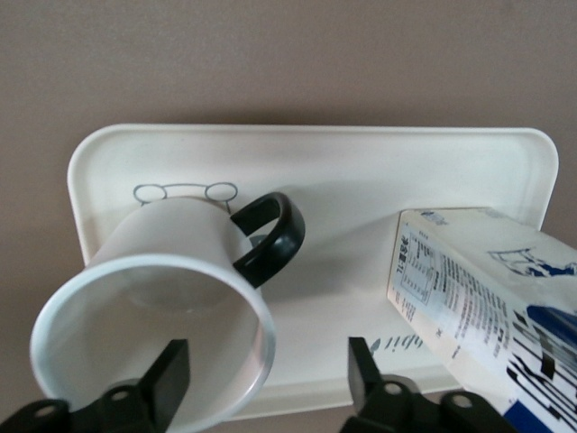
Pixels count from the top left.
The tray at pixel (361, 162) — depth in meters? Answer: Looking through the camera, the tray at pixel (361, 162) is about 0.223 meters away.
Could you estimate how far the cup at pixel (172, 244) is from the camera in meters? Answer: The depth of the cup at pixel (172, 244) is 0.140 meters.
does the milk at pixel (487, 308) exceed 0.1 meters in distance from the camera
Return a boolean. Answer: True
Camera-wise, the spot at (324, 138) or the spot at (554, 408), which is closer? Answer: Between the spot at (324, 138) and the spot at (554, 408), the lens is nearest to the spot at (554, 408).
